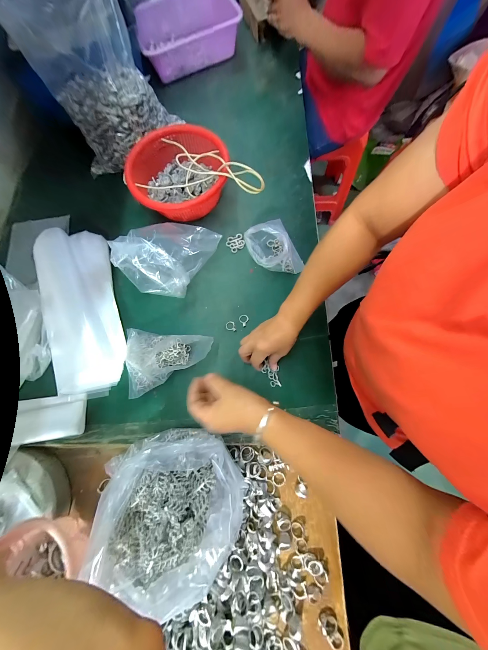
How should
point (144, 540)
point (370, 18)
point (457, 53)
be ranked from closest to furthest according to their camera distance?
1. point (144, 540)
2. point (370, 18)
3. point (457, 53)

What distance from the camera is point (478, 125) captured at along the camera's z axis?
0.156 m

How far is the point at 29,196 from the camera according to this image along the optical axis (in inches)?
22.52

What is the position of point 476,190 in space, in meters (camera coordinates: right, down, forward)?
(0.173, -0.100, 0.156)

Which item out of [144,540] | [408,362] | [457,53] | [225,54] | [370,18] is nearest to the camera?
[408,362]

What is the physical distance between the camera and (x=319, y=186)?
1.275m

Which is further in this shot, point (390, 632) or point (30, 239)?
point (30, 239)

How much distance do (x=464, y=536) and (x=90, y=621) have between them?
0.284 metres

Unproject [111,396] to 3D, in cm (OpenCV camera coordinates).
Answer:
(-27.3, 14.7, 43.1)

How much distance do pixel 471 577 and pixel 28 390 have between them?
2.179ft

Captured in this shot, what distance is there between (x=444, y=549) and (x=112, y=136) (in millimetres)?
829

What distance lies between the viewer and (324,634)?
0.341m

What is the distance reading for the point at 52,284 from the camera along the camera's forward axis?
0.442m

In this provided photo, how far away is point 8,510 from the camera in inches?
14.36

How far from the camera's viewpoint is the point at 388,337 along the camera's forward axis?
22.2 centimetres

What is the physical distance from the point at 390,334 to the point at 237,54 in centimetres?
82.6

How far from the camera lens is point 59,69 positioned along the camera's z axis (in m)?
0.415

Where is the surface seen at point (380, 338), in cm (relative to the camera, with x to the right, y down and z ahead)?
(15.3, 1.5, 23.5)

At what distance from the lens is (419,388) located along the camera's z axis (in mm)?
181

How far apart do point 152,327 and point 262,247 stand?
1.017 feet

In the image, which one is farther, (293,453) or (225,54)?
(225,54)

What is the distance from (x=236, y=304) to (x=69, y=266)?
0.376 meters

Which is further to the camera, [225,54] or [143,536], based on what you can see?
[225,54]
